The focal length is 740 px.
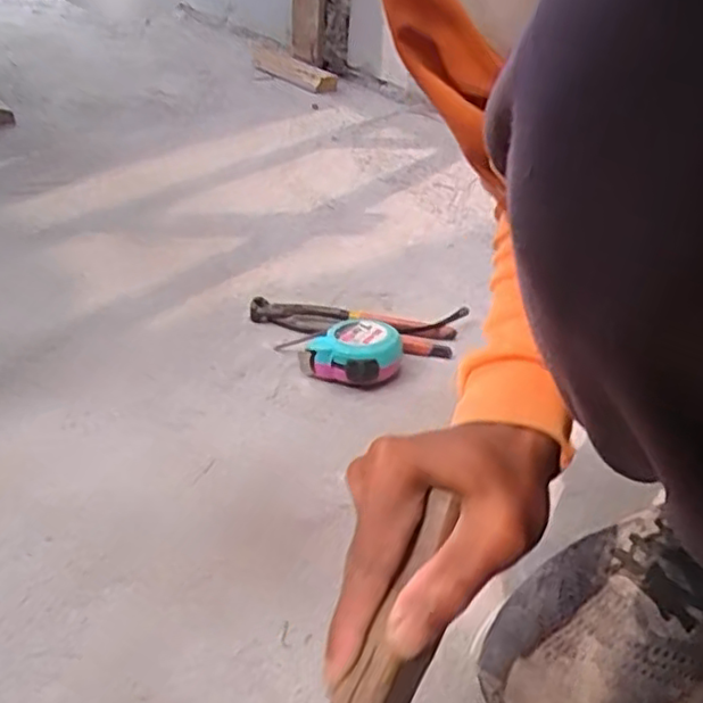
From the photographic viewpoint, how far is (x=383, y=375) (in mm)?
688

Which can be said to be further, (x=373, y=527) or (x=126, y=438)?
(x=126, y=438)

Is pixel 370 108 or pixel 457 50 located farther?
pixel 370 108

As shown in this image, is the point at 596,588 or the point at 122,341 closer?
the point at 596,588

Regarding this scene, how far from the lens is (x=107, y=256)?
0.914 meters

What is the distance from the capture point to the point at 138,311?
81.0cm

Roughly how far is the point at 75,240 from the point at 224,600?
59.9 centimetres

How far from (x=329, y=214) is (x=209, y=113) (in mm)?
630

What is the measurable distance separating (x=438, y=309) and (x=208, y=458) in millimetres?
341

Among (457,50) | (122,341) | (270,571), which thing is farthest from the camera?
(122,341)

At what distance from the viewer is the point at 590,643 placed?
401 mm

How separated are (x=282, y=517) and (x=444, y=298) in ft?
1.245

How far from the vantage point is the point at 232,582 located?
50.3 centimetres

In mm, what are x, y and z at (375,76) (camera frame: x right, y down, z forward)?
(53, -590, 1582)

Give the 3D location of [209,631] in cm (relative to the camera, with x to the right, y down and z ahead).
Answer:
(-9.0, 17.8, 46.7)

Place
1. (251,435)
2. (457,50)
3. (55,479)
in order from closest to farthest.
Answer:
1. (457,50)
2. (55,479)
3. (251,435)

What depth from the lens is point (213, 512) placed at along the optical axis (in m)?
0.552

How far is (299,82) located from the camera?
168.1 cm

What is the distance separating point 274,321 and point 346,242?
0.760 ft

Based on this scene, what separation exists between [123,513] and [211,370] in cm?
19.1

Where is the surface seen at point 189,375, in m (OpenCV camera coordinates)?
(-0.153, 0.023, 0.694)

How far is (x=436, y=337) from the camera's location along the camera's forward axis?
29.70 inches

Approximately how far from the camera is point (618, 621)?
407mm
